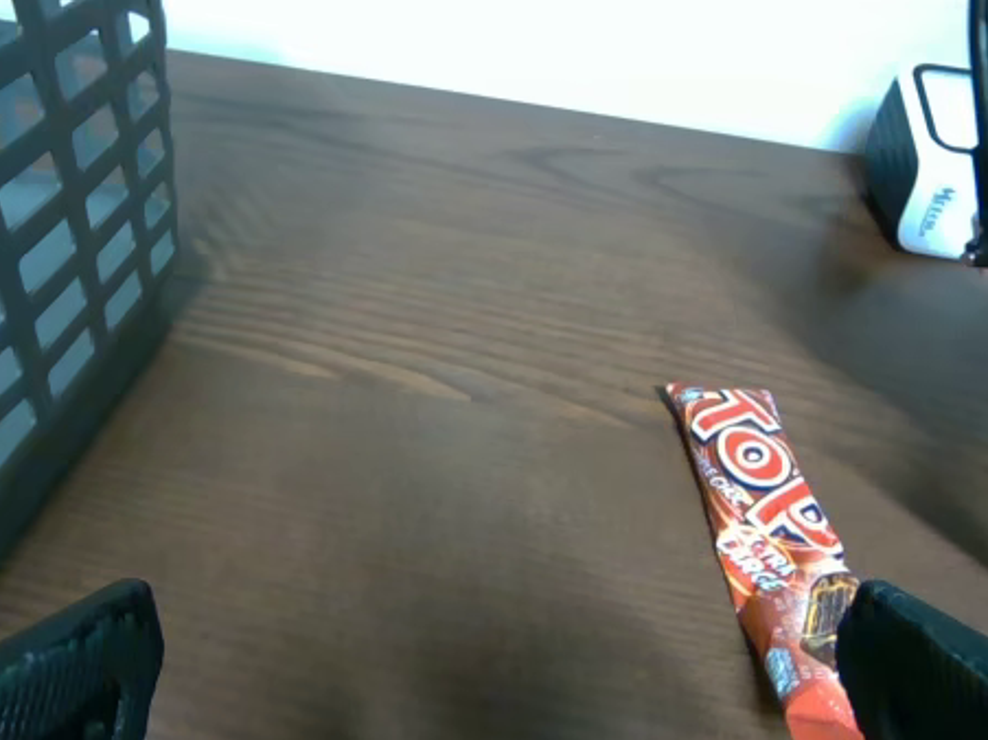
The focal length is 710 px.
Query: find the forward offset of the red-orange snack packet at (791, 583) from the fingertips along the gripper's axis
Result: approximately 11.7 centimetres
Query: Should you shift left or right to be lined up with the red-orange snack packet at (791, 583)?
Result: right
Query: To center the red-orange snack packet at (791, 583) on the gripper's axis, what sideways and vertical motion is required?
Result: 10.4 centimetres to the right, then 10.2 centimetres down
